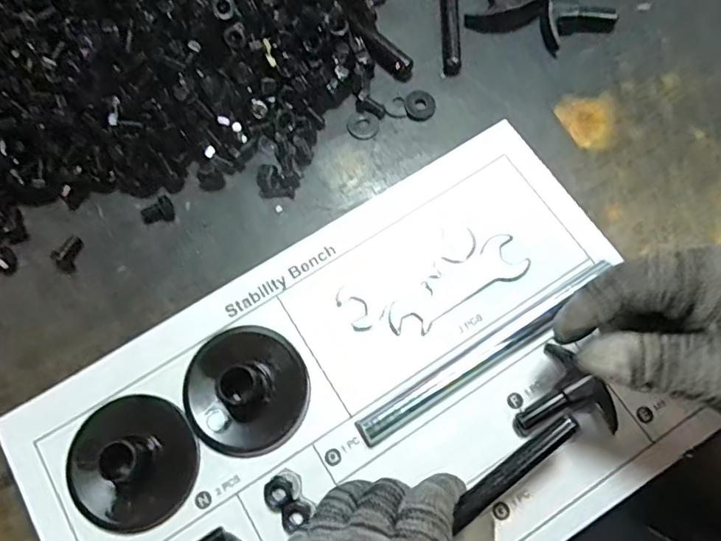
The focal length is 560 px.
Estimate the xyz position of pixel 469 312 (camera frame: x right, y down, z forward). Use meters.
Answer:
(0.066, 0.026, 0.340)

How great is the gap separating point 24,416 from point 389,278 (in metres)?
0.228

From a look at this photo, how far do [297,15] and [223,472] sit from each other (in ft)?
0.954

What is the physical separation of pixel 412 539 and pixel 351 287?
15.5 centimetres

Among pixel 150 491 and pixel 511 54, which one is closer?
pixel 150 491

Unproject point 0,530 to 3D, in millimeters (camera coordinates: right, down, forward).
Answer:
(-203, 147, 315)

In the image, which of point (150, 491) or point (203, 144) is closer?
point (150, 491)

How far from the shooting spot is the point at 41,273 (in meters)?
0.360

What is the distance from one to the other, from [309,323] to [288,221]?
0.233ft

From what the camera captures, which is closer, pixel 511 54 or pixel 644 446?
pixel 644 446

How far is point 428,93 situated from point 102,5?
0.696ft

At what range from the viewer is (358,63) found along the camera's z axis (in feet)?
1.264

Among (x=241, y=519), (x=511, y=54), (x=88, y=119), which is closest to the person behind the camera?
(x=241, y=519)

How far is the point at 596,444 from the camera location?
0.314 metres

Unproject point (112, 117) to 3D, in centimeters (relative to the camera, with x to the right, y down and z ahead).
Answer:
(-15.5, -9.5, 34.7)

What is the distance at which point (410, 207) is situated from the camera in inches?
14.31

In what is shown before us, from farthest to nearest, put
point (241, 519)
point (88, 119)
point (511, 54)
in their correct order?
point (511, 54) → point (88, 119) → point (241, 519)

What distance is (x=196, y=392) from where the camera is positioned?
0.325m

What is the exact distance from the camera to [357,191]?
1.217 ft

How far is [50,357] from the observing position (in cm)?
34.5

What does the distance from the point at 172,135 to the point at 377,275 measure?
161mm

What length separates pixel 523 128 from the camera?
375 mm

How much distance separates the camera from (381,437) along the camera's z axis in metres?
0.322
